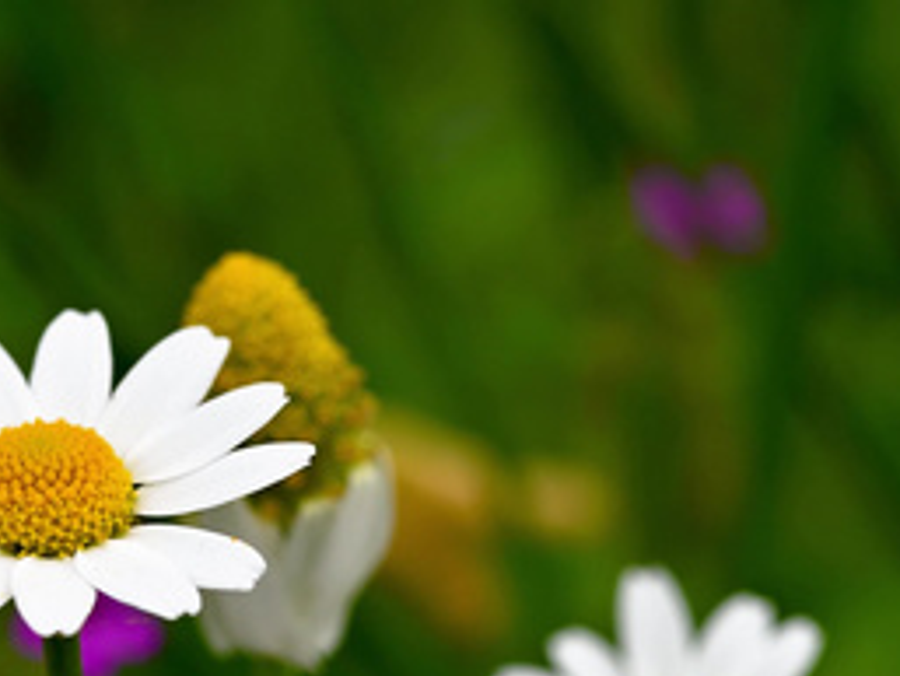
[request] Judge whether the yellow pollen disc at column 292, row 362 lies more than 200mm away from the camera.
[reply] No
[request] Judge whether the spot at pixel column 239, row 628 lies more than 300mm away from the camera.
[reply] No
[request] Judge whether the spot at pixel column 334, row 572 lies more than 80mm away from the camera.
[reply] Yes
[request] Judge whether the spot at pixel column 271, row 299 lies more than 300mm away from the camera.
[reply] No
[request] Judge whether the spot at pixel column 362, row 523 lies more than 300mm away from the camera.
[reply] No
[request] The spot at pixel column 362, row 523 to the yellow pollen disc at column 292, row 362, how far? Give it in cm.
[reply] 1.0cm
